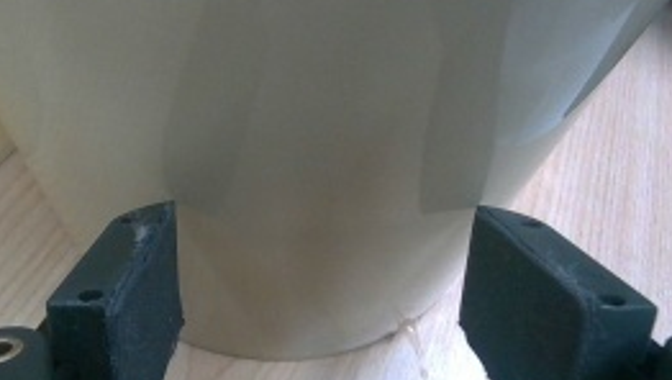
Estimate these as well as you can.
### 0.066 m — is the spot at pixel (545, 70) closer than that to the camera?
No

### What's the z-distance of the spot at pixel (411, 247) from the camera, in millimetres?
113 mm

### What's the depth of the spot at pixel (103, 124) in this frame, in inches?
3.7 in

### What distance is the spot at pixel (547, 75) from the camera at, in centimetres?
9.5 cm

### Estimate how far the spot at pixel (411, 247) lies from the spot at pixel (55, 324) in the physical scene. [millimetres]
69 mm

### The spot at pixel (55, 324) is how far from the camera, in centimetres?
6.5 cm

